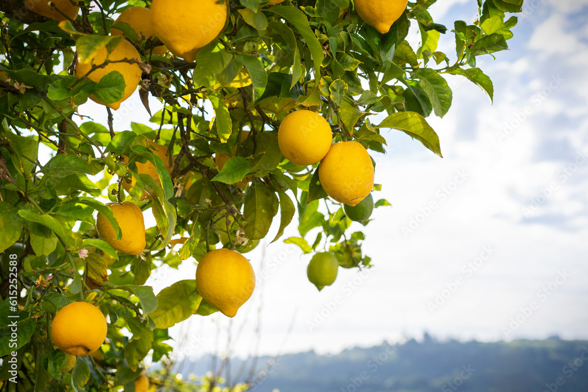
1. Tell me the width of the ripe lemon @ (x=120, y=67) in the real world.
7.0 cm
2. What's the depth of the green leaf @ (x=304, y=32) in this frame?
59.2 cm
